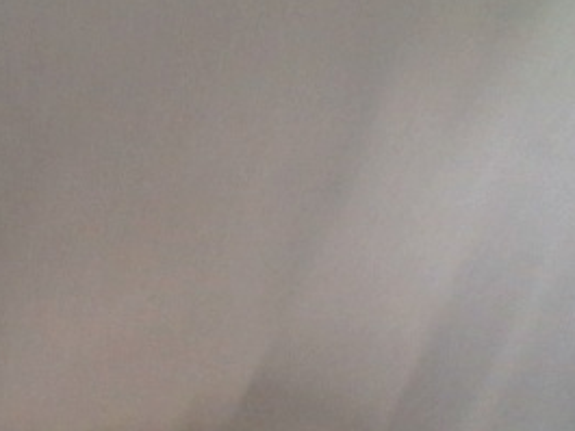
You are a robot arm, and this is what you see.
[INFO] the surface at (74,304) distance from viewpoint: 197 millimeters
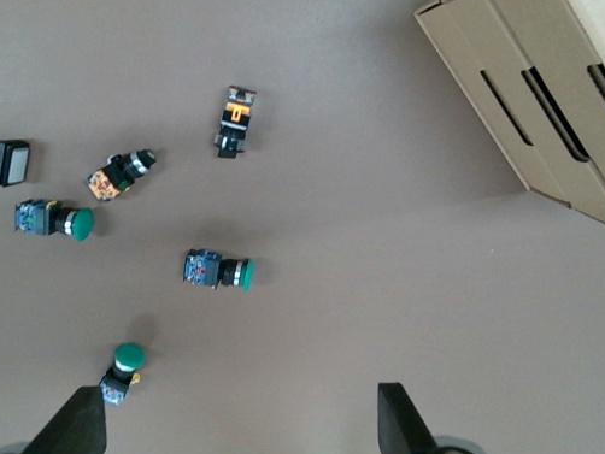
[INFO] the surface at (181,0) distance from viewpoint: 474 millimeters
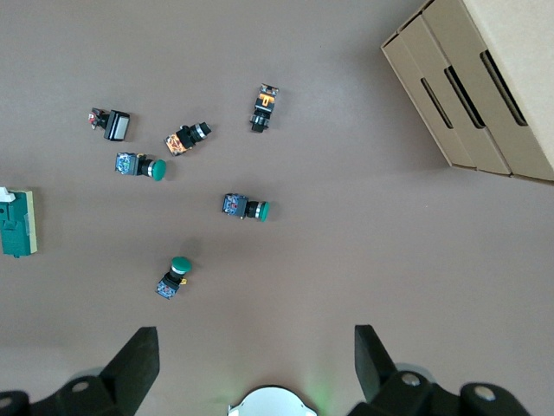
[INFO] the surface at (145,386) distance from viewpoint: 136 millimeters
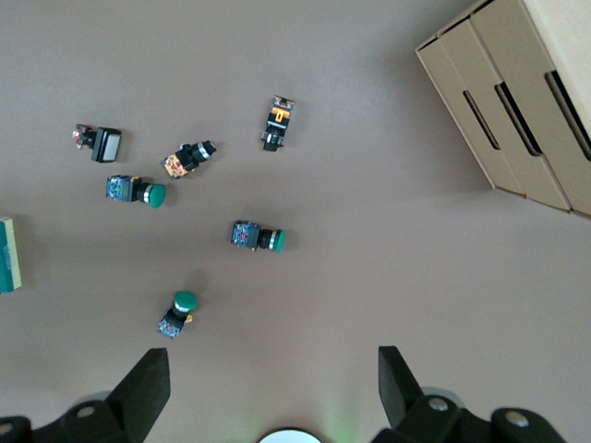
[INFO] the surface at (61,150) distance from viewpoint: 545 millimeters
